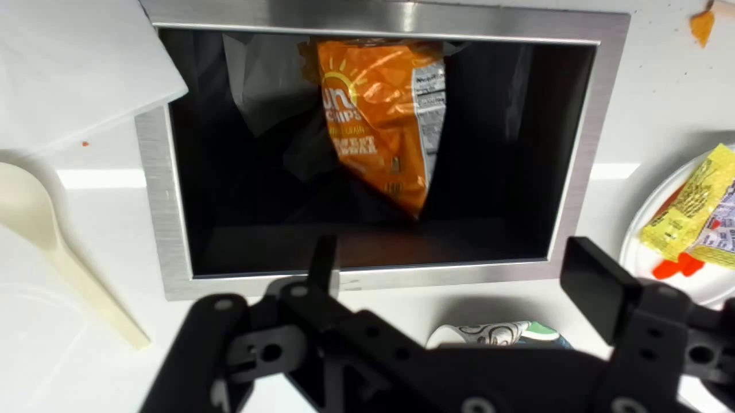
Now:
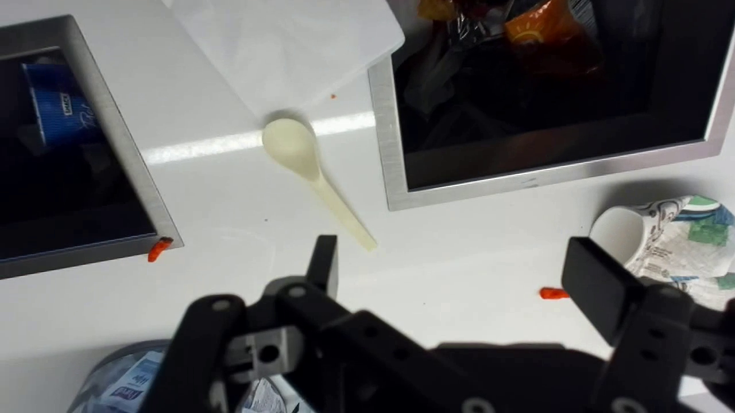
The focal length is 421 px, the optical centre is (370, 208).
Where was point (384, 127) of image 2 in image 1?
[158, 193]
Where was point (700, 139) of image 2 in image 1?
[543, 258]
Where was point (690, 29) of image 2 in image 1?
[536, 139]
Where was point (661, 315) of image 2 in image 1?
on the gripper
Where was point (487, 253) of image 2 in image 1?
hidden
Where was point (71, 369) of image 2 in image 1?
out of view
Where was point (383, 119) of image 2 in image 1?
[157, 183]
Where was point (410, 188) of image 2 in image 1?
[196, 274]
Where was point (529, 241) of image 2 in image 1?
hidden
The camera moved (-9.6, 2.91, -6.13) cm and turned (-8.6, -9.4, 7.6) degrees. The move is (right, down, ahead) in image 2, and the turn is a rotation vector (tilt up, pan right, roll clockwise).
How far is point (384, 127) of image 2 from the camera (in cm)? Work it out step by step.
Same point in image 1: (158, 193)
Lens distortion: small
Corrected for the turn = (158, 193) rotated by (8.6, 9.4, -7.6) degrees = (233, 155)
Disparity in x = 233 - 384 = -151 px
Pixels from centre = 233 - 370 = -137 px
Depth = (focal length * move right - pixels from centre * move ahead) / disparity = (421 * (-9.6) - (-137) * (-6.13)) / (-151) = (-4041.6 - 839.81) / (-151) = -4881.41 / (-151) = 32.3 cm
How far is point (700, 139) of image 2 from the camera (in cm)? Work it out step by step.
Same point in image 1: (543, 258)
Lens distortion: small
Corrected for the turn = (543, 258) rotated by (8.6, 9.4, -7.6) degrees = (631, 166)
Disparity in x = 631 - 700 = -69 px
Pixels from centre = 631 - 370 = 261 px
Depth = (focal length * move right - pixels from centre * move ahead) / disparity = (421 * (-9.6) - 261 * (-6.13)) / (-69) = (-4041.6 - (-1599.93)) / (-69) = -2441.67 / (-69) = 35.4 cm
